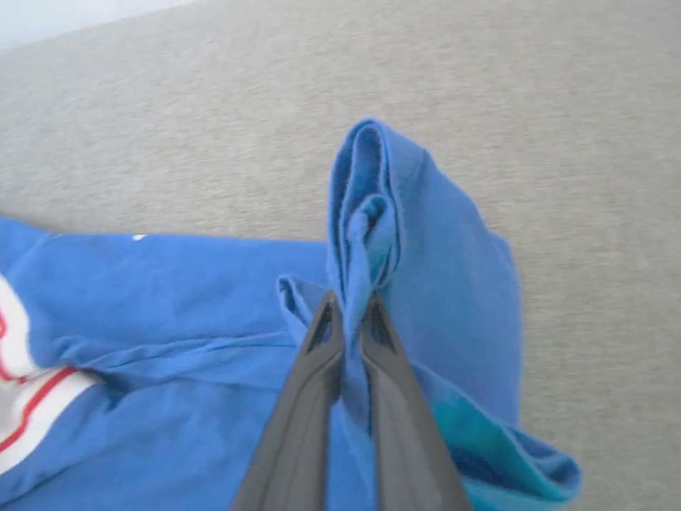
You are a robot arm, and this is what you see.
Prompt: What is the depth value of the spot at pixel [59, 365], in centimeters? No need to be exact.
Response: I'd say 17 cm.

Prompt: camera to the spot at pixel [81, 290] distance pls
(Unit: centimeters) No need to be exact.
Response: I'd estimate 17 cm.

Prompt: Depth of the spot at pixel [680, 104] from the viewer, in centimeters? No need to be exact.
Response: Somewhere near 19 cm.

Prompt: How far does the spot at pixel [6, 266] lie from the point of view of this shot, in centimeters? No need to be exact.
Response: Roughly 19 cm.

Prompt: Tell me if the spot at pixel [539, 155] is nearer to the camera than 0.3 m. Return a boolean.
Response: true

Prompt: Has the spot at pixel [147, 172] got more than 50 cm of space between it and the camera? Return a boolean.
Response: false

